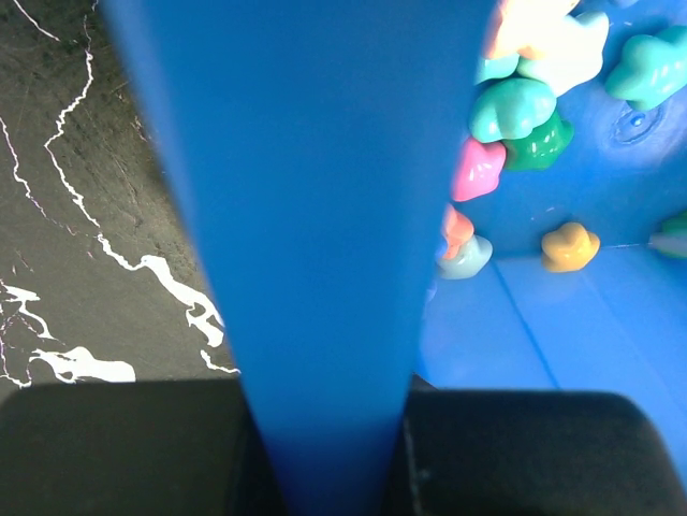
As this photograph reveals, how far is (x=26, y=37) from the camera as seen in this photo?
115mm

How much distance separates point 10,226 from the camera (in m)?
0.138

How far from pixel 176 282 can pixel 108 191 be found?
0.138ft

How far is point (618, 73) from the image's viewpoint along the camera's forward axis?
13.5 centimetres

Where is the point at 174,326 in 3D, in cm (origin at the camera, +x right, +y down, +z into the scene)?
(-7.1, 2.7, 17.5)

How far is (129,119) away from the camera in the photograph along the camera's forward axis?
0.132 m

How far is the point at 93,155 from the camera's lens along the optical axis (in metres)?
0.134

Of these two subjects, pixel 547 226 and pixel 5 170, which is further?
pixel 547 226

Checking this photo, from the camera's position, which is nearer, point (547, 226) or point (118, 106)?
point (118, 106)

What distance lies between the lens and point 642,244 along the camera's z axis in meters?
0.193

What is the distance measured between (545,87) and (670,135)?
75 mm

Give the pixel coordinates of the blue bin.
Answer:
[322,194]

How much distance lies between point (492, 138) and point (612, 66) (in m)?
0.048

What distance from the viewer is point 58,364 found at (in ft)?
0.555

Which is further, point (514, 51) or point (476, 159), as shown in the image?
point (476, 159)

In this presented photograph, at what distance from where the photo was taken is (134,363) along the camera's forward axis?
179mm

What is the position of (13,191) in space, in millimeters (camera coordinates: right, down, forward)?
(-107, -23, 133)

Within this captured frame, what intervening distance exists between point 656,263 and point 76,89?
23.5 cm
